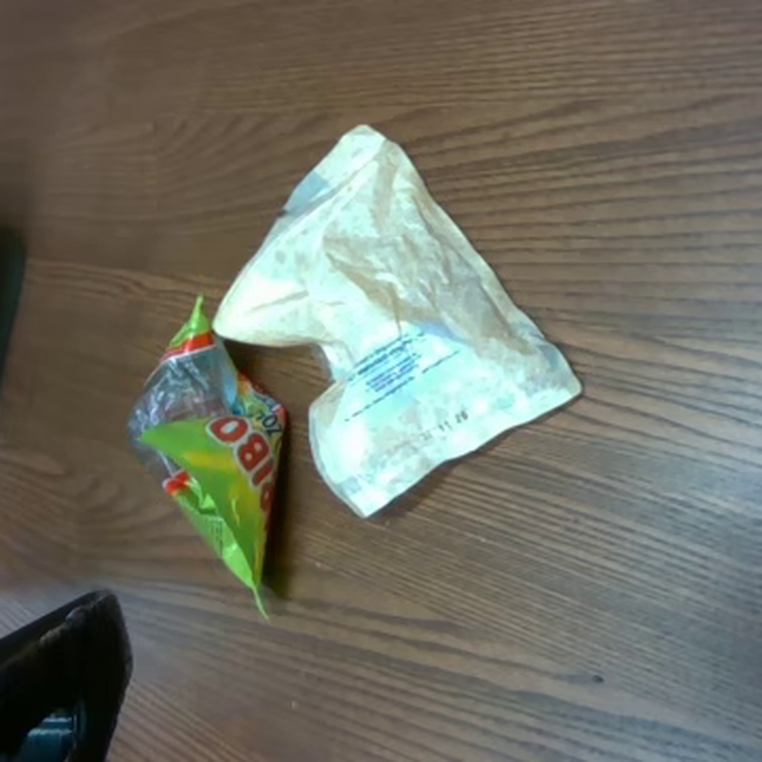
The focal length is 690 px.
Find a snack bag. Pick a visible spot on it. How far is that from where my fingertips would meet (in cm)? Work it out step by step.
Where the fingertips would meet: at (453, 629), depth: about 9.5 cm
Snack bag: at (204, 424), depth: about 38.7 cm
Forward = object depth - fingertip depth = 38.7 - 9.5 = 29.2 cm
Right of the fingertips: about -14.1 cm
Down from the fingertips: about -0.8 cm
Distance = sqrt(forward^2 + right^2 + down^2) = sqrt(29.2^2 + (-14.1)^2 + (-0.8)^2) = 32.4 cm
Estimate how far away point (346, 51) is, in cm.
45.1
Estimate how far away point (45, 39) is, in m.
0.651
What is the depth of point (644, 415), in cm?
32.3
